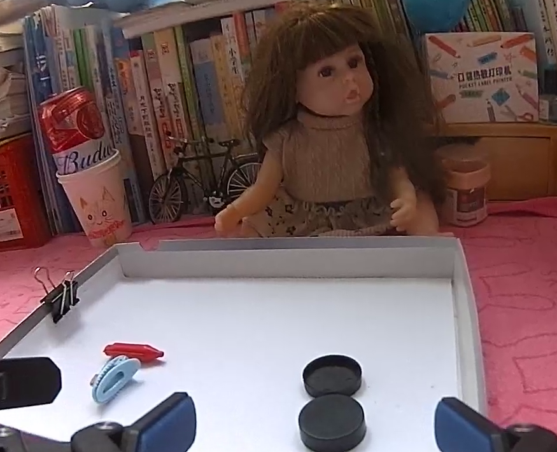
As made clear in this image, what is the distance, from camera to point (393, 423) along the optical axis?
22.3 cm

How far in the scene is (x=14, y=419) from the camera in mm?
249

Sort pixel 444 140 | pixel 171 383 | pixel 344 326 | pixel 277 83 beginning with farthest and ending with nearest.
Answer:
pixel 444 140 > pixel 277 83 > pixel 344 326 > pixel 171 383

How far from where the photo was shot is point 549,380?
228mm

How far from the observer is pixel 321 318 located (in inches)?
12.73

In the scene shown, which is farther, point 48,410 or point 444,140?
point 444,140

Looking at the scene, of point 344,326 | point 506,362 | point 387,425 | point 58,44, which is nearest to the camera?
point 387,425

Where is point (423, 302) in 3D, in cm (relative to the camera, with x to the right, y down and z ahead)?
(10.2, 5.3, 32.2)

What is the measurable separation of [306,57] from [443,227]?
0.21m

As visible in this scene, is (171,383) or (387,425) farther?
(171,383)

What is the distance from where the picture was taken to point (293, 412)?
24.2cm

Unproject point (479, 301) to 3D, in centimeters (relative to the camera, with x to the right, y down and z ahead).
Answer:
(14.4, 5.2, 31.7)

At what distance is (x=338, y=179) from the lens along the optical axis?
428 millimetres

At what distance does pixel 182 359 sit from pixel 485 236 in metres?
0.29

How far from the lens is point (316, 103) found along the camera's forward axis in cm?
40.3

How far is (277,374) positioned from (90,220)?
1.110 feet

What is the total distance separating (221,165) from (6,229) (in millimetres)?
326

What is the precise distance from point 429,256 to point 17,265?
1.589 feet

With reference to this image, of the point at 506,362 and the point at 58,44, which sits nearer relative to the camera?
the point at 506,362

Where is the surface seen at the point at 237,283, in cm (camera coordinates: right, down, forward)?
(-3.4, 4.7, 38.8)

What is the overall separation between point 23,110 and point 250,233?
0.37 metres

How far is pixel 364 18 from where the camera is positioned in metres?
0.38

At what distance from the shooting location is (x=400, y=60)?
0.41 metres
